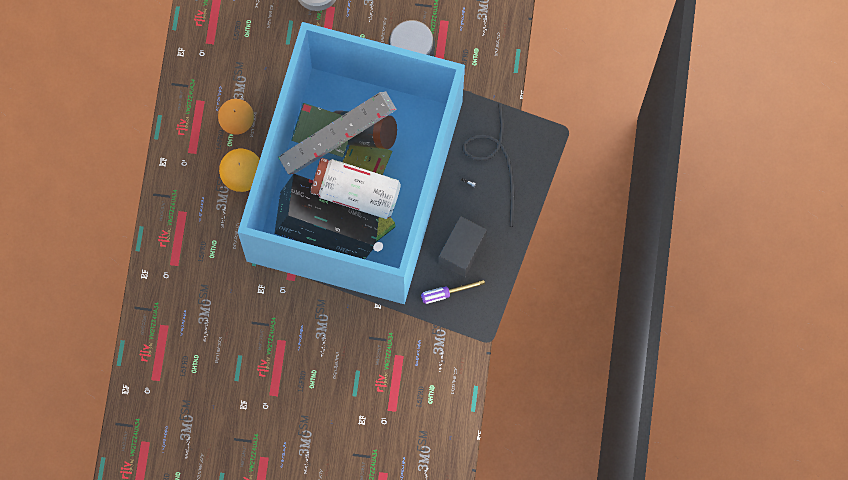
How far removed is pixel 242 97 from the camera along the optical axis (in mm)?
4228

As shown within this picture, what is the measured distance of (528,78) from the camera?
4.99 meters

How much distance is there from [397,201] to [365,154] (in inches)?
4.19

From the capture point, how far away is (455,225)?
410.5 cm

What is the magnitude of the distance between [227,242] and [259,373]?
252mm

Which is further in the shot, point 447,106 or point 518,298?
point 518,298

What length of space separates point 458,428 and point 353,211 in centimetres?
43.4

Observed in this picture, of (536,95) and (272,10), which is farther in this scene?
(536,95)

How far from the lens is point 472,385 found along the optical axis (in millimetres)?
4099

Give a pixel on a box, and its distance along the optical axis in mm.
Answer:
[337, 133], 3982 mm

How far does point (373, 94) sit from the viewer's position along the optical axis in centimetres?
422.7

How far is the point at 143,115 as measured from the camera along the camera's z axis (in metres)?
4.97

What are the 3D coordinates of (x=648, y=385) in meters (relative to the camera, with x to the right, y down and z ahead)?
(0.382, 0.247, 3.857)

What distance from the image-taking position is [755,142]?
496.1cm

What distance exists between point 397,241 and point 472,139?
0.24m

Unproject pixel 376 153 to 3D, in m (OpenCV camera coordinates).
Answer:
(-0.087, -0.159, 4.161)

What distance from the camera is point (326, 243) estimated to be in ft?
13.25

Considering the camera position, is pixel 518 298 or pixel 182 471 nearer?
pixel 182 471
